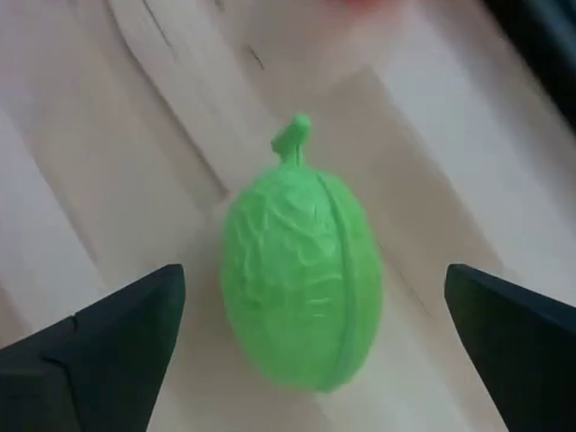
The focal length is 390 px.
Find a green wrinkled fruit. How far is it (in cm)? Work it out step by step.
Position in the image: (300, 259)
Opposite edges: (249, 187), (357, 370)
Size in pixels = sqrt((357 - 249)**2 + (370 - 187)**2) = 212 px
Physical size ~ 6.2 cm
Depth = focal length * physical size / size in pixels = 390 * 6.2 / 212 = 11.4 cm
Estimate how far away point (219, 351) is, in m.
0.145
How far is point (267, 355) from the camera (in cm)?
10.9
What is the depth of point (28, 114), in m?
0.152
